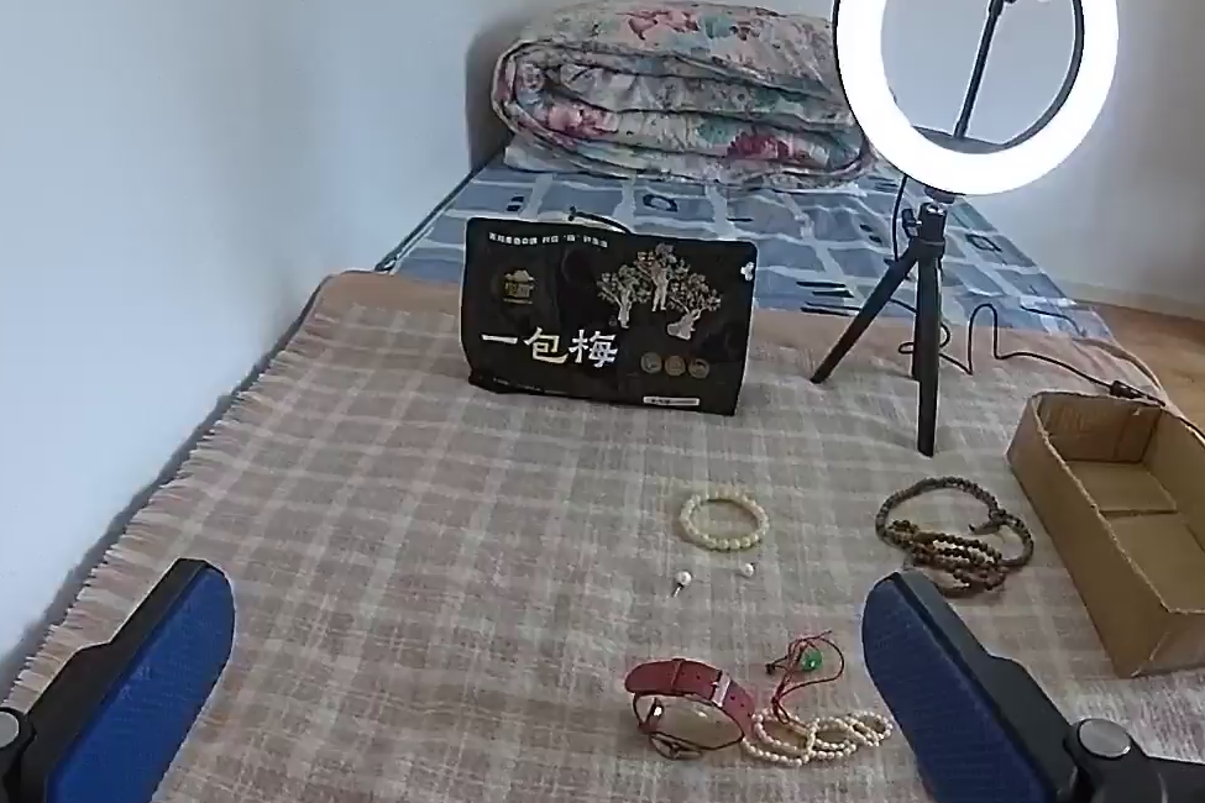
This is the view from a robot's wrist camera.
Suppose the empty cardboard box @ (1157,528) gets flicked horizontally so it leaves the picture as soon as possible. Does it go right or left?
right
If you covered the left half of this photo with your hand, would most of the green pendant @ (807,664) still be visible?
yes
